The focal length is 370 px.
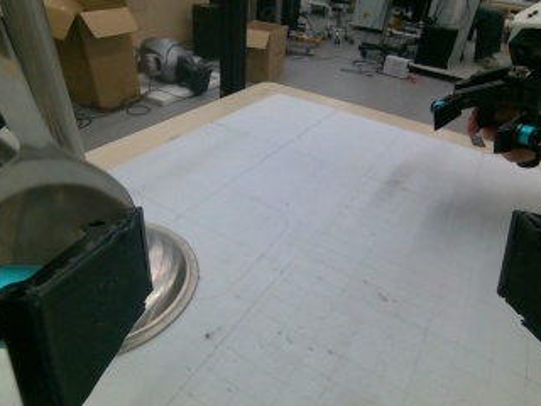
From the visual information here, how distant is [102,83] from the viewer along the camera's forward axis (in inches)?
80.79

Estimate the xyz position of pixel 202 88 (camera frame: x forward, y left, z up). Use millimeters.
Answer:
(2416, 444, 745)

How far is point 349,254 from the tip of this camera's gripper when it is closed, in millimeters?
246

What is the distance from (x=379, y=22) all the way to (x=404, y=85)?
45.39 inches

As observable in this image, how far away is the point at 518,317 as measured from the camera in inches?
11.66

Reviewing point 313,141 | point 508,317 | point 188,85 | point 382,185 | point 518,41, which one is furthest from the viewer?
point 188,85

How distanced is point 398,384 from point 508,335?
0.110 metres

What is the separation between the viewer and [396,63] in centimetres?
310.6

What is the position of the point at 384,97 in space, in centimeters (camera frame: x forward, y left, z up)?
(269.0, -85.1, 78.7)

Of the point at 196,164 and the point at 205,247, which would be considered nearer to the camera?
the point at 205,247

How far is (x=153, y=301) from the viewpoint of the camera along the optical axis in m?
0.283

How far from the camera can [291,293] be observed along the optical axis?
30.5 centimetres

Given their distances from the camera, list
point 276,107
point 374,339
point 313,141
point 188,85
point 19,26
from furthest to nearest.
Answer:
point 188,85
point 276,107
point 313,141
point 374,339
point 19,26

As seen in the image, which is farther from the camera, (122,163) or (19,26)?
(122,163)

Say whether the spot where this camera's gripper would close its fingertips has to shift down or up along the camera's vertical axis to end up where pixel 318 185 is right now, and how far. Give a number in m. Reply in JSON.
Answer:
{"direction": "up", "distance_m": 0.029}

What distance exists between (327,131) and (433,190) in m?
0.197

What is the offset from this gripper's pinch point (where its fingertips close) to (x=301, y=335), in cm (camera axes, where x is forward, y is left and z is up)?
(15.9, -0.9, -9.1)

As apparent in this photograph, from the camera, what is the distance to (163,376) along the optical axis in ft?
0.793

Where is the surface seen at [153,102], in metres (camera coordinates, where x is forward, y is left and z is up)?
(2.272, 0.714, 0.615)

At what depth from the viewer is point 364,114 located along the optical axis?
709 mm

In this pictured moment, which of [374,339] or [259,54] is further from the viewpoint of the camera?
[259,54]

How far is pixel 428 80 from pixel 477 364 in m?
3.344

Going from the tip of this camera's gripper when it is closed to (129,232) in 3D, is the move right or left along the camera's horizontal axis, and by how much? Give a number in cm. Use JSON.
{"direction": "left", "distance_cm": 4.5}

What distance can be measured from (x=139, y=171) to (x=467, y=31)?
360.0 cm

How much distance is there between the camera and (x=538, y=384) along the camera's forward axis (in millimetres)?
249

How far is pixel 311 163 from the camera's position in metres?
0.491

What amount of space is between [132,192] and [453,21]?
140.63 inches
